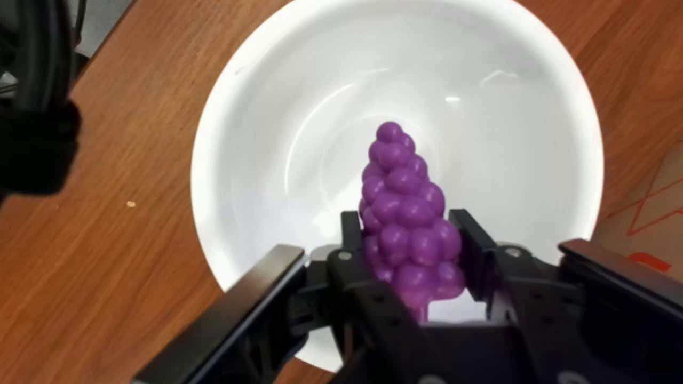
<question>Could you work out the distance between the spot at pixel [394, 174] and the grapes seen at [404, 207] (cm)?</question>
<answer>It comes to 1.7 cm.</answer>
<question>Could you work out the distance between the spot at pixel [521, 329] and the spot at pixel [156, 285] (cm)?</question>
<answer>It comes to 24.3 cm.</answer>
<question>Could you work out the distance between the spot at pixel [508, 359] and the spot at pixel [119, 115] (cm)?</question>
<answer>It comes to 25.1 cm.</answer>
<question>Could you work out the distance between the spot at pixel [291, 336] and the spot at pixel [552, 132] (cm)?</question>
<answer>It comes to 17.3 cm.</answer>
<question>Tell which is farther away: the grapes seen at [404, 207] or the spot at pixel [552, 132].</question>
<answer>The spot at pixel [552, 132] is deeper.</answer>
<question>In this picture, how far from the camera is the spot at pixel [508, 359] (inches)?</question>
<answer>I'd estimate 3.4 in.</answer>
